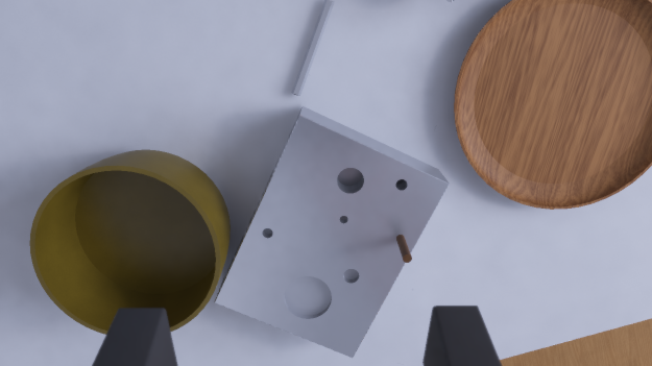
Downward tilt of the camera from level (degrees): 73
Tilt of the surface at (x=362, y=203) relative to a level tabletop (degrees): 0
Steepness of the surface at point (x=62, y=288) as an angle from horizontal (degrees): 89
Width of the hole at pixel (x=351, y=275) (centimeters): 1
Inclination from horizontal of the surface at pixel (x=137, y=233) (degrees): 0
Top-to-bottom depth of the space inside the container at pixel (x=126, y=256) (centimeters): 4
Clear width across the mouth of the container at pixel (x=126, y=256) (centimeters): 10
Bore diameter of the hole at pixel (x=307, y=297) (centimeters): 3
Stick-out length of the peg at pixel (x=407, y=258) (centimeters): 3
